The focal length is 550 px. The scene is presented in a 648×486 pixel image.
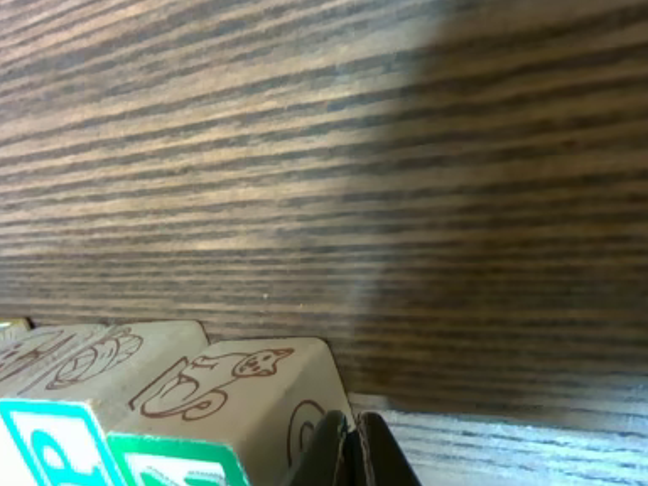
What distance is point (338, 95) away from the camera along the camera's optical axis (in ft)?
0.277

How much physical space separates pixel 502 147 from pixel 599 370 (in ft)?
0.123

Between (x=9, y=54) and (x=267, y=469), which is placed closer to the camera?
(x=267, y=469)

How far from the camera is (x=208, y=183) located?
103 mm

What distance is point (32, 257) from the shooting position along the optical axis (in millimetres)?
138

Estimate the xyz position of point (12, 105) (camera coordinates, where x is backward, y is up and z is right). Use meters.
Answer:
(-0.120, 0.030, -0.067)

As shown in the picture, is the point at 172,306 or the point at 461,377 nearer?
the point at 461,377

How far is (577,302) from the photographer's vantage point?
79 millimetres

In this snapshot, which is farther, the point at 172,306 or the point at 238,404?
the point at 172,306

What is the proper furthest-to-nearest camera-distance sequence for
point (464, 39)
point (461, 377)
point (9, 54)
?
1. point (9, 54)
2. point (461, 377)
3. point (464, 39)

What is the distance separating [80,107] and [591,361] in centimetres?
10.4

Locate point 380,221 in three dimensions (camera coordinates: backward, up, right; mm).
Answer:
(-89, 3, 9)

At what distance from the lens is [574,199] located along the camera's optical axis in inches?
2.92

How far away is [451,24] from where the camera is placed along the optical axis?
0.240ft

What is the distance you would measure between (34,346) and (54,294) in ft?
0.046

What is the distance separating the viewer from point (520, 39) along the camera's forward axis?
7.0 centimetres

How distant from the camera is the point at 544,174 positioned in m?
0.075

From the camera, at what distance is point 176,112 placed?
0.100 metres

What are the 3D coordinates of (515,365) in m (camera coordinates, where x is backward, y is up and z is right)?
(-0.088, -0.020, 0.031)

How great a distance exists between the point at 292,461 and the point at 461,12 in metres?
0.073

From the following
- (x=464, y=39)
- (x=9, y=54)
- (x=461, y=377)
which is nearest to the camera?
(x=464, y=39)
